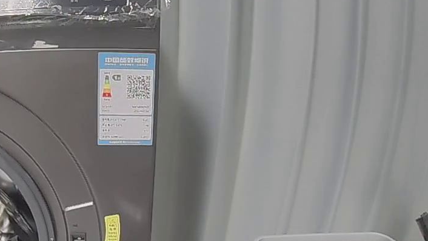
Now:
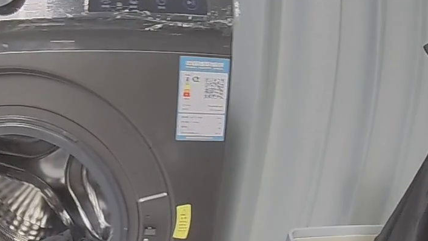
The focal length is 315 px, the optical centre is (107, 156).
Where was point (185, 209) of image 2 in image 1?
[114, 219]
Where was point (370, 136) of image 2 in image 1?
[351, 136]
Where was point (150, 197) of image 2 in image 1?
[76, 206]
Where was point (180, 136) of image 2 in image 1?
[102, 140]
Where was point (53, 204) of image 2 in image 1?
[7, 207]
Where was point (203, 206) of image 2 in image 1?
[131, 217]
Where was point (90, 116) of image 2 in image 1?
[8, 120]
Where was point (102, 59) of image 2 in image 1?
[15, 60]
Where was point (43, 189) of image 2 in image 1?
out of view
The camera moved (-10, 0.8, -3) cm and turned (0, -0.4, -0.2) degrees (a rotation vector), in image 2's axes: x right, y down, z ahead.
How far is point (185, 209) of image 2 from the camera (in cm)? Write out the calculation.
Same point in image 1: (114, 219)
Lens distortion: small
With the camera's turn undone = (114, 219) rotated by (0, 0.4, 0.2) degrees = (116, 219)
Parallax in x = 116 − 185 = -69 px
Pixels from centre = 116 − 107 = 9 px
Depth = (focal length × move right − pixels from centre × move ahead) ÷ parallax = (315 × (-10) − 9 × (-3)) ÷ (-69) = (-3150 − (-27)) ÷ (-69) = -3123 ÷ (-69) = 45.3 cm
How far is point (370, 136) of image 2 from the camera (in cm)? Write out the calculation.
Same point in image 1: (351, 136)
Lens distortion: too large to triangulate
Depth by eye ≈ 81.8 cm
